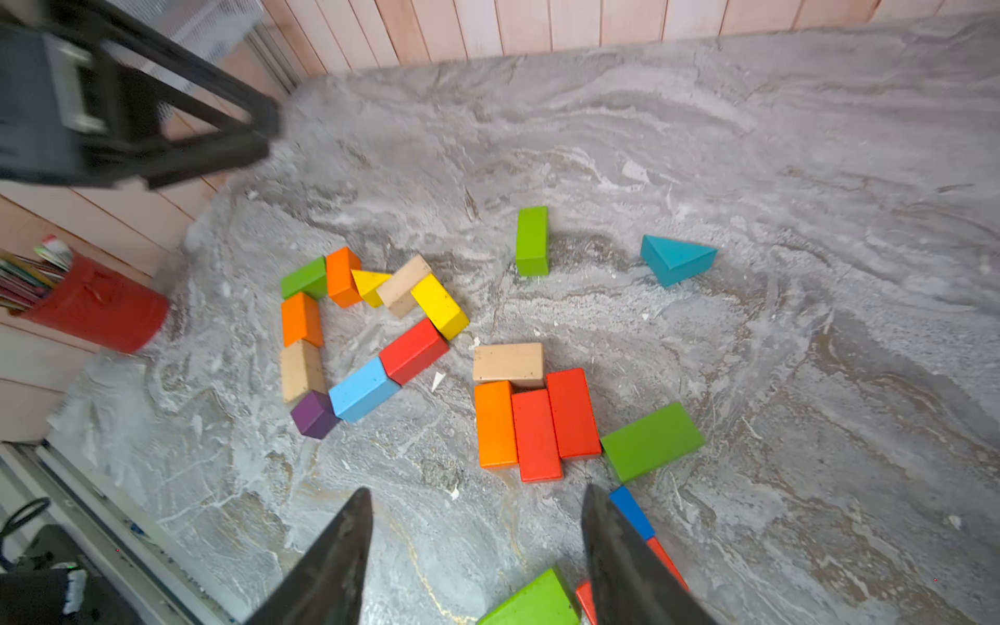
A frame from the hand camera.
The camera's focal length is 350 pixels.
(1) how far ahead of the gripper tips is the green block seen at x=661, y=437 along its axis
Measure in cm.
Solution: I'd say 11.6cm.
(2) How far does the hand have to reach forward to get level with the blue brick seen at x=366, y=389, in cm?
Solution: Close to 19.7cm.
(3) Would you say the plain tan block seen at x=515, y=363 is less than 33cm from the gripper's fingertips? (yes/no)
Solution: yes
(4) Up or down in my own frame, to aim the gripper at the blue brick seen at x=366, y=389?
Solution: In the gripper's own frame, the vertical direction toward the blue brick seen at x=366, y=389 is down.
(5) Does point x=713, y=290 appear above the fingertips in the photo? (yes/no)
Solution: Yes.
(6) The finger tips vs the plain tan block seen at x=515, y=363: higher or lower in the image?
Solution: The finger tips are lower in the image.
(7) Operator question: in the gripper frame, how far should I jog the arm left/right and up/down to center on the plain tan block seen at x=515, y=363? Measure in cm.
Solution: Shift 2.8cm to the right and 8.2cm down.
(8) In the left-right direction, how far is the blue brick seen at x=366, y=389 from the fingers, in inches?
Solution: 4.2in to the left, roughly.
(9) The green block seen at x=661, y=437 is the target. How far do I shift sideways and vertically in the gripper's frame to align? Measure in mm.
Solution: You'd move 123mm to the right and 93mm down.
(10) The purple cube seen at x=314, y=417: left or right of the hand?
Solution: For the purple cube seen at x=314, y=417, it's left.
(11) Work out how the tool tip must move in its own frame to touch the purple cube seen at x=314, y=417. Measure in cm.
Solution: Move 15.7cm to the left, 14.4cm down and 18.7cm forward.
